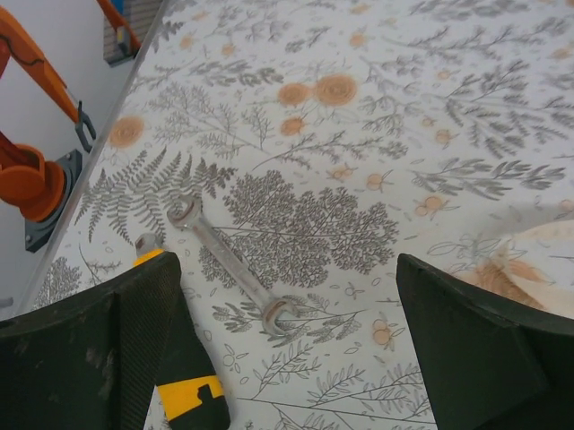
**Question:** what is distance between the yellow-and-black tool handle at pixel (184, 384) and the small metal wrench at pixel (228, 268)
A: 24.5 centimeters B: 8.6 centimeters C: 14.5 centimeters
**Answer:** B

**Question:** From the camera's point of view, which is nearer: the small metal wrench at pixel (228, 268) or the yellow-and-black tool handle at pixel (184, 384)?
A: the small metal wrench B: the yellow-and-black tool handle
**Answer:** B

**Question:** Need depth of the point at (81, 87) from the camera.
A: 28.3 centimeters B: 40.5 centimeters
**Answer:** B

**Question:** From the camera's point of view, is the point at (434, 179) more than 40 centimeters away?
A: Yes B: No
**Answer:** B

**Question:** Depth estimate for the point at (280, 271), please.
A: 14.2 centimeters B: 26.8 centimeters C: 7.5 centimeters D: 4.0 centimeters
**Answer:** B

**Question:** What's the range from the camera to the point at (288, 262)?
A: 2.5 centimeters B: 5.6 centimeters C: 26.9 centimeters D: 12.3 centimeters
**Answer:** C

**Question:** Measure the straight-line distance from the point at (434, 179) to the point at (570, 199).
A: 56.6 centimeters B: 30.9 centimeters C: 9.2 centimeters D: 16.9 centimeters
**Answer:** C

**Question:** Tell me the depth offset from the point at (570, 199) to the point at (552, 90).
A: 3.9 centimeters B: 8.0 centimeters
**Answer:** A

